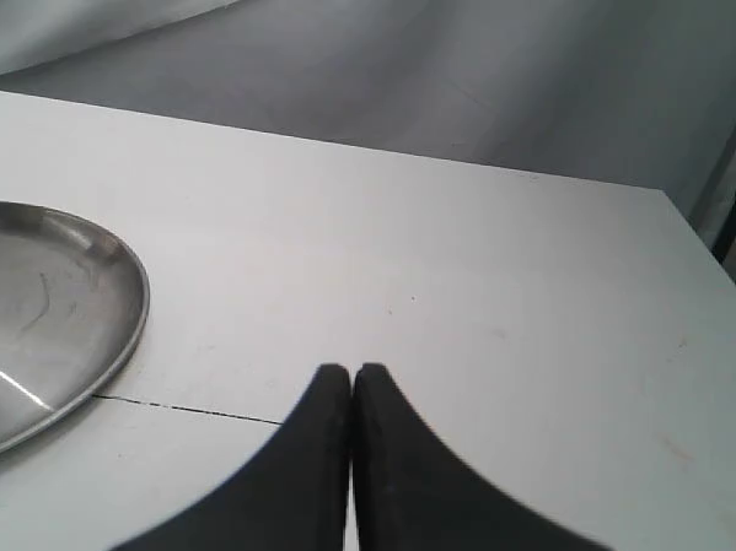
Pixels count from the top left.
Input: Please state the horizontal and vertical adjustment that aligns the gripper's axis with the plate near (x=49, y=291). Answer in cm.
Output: 19.4cm to the left; 8.2cm down
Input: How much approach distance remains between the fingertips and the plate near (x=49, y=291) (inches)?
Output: 11.0in
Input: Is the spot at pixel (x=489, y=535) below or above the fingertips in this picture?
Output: below
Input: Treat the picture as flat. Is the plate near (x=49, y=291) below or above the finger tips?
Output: above
